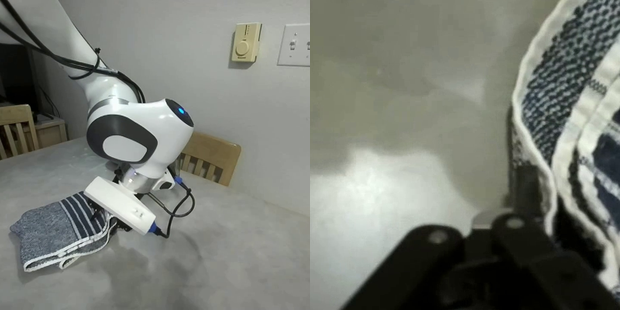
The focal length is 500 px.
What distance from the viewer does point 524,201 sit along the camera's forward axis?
14.4 centimetres

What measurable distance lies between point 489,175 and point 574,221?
1.49 inches

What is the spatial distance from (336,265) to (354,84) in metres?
0.063

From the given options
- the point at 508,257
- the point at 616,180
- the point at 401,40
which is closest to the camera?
the point at 508,257

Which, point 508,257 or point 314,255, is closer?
point 508,257

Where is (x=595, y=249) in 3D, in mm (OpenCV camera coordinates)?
(45, 33, 170)

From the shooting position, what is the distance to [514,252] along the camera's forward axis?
112 millimetres

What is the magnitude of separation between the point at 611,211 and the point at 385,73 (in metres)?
0.096

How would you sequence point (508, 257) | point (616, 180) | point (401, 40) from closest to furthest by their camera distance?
point (508, 257) → point (401, 40) → point (616, 180)

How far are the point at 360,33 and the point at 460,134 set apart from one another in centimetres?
4.9

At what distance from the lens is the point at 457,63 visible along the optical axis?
0.172 m

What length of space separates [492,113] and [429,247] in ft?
0.263

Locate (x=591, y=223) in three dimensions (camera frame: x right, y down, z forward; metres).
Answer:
(0.045, 0.025, 0.173)

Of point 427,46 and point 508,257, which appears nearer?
point 508,257

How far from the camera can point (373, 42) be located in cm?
15.8

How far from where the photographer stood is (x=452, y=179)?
0.186 metres

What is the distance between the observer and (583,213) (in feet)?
0.576

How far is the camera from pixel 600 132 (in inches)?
7.01

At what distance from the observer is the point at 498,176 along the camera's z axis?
19.4 centimetres

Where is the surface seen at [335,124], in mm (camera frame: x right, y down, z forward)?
(-40, -10, 162)

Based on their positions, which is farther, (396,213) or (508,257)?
(396,213)

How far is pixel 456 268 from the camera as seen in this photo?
0.112 meters
